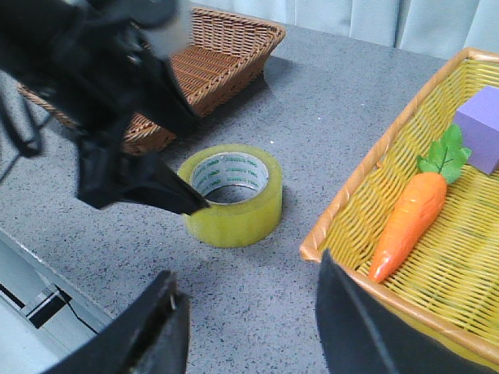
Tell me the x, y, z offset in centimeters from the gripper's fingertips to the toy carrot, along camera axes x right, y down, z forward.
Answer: (16.4, -1.6, 26.4)
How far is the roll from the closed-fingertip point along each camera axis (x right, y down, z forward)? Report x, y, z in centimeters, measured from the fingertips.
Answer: (-0.6, 0.4, 26.8)
